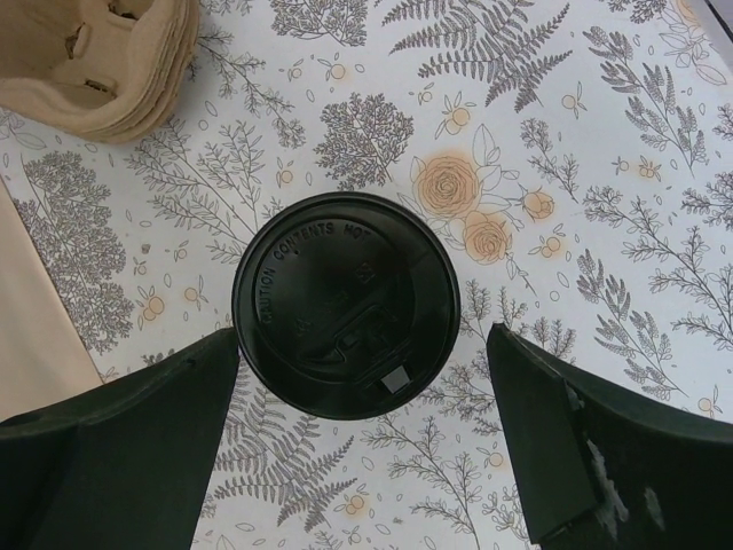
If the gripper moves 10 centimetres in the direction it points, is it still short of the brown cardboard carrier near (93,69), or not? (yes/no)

yes

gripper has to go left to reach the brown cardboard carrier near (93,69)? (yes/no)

yes

